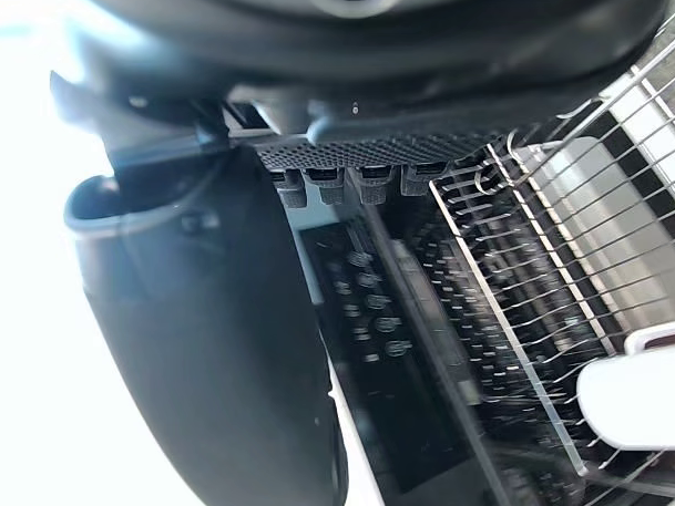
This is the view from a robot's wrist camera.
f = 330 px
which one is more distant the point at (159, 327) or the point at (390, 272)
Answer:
point at (390, 272)
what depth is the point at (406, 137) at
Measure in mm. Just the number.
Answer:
73
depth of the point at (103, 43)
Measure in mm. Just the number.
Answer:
40
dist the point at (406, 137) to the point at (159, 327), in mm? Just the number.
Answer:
59
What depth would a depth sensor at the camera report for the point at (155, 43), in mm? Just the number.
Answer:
40
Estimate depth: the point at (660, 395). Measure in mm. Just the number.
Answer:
242
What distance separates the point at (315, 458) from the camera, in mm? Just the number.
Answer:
75
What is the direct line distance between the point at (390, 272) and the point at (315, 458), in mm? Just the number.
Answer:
287
